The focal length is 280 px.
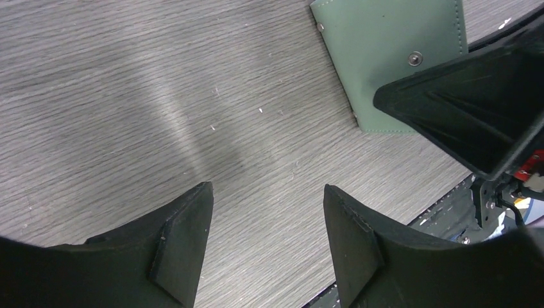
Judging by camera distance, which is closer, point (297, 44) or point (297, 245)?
point (297, 44)

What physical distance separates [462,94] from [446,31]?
0.038 m

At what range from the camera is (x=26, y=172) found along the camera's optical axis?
135 millimetres

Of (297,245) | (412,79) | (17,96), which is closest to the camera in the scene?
(17,96)

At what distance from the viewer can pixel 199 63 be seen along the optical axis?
16.4 centimetres

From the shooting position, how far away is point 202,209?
129mm

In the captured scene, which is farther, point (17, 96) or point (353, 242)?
point (17, 96)

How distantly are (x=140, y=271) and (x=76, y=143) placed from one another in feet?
0.351

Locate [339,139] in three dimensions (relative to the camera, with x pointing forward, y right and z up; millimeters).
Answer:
(225, 54, 12)

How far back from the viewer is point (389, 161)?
259mm

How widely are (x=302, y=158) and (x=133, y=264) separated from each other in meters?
0.159

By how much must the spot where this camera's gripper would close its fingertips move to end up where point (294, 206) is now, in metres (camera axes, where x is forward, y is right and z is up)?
(0.066, 0.020, -0.022)

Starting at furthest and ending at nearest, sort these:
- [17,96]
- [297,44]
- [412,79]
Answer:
1. [297,44]
2. [412,79]
3. [17,96]

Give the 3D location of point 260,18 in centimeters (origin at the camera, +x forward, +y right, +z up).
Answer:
(17.6, -0.7, 8.6)

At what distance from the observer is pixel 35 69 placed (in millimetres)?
130

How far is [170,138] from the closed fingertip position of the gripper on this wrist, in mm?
65

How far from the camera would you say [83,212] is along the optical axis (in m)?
0.149

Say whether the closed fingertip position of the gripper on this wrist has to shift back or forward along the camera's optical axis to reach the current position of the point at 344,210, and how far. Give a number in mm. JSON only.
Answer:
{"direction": "back", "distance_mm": 44}

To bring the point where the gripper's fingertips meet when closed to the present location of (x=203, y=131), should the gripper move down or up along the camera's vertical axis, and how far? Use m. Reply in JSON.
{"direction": "up", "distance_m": 0.033}

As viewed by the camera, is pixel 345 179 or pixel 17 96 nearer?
pixel 17 96

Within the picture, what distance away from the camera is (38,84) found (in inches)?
5.16

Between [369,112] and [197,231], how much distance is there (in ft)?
0.501

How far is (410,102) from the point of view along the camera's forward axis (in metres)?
0.160

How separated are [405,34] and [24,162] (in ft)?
0.703

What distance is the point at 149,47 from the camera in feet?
0.492

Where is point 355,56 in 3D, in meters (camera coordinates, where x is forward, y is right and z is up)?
(0.188, 0.057, 0.067)

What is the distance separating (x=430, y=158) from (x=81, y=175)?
0.302 meters
